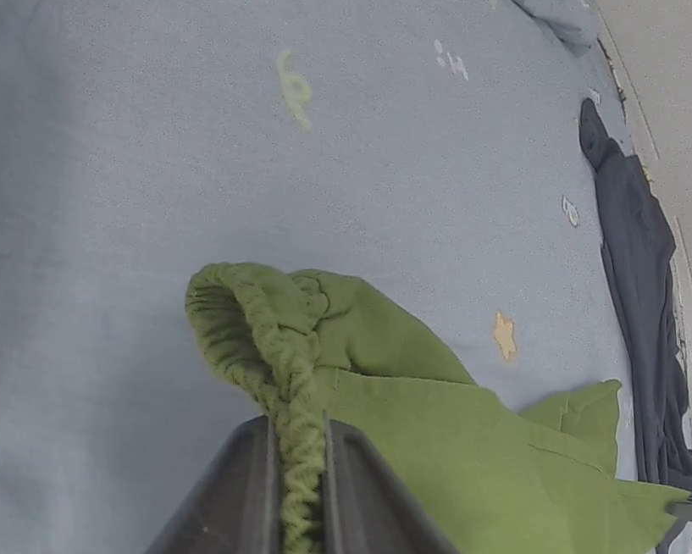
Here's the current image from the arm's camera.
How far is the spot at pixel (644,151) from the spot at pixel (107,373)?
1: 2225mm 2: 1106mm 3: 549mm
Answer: 2: 1106mm
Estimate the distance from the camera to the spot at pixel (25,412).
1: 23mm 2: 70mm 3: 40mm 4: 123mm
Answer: 4: 123mm
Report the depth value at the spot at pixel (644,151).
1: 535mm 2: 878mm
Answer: 2: 878mm
